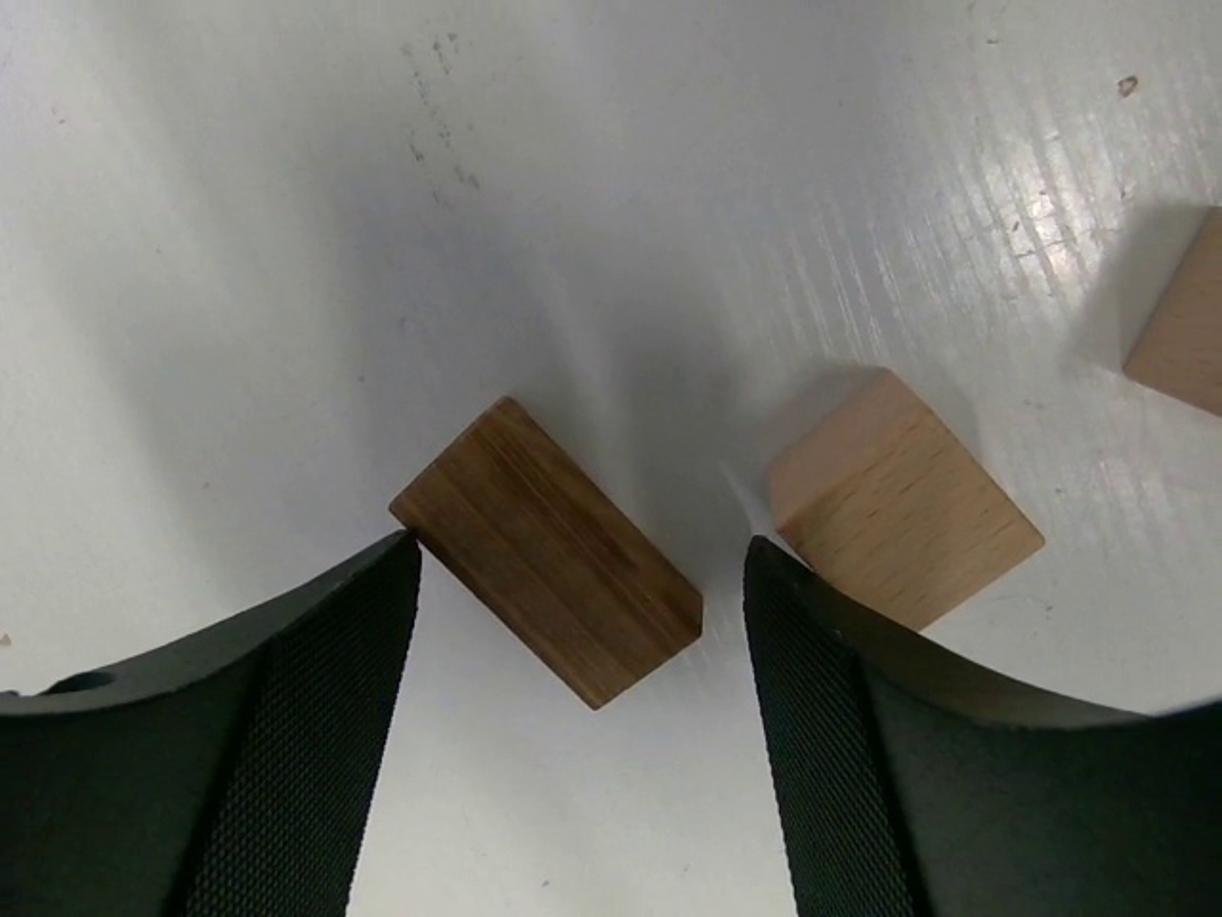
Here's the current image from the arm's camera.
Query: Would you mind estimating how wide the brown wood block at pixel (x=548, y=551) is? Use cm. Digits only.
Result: 3.1
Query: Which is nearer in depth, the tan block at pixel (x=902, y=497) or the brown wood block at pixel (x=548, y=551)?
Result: tan block
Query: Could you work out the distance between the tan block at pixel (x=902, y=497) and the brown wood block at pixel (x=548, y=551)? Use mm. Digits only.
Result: 62
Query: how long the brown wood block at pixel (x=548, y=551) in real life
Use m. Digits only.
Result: 0.057
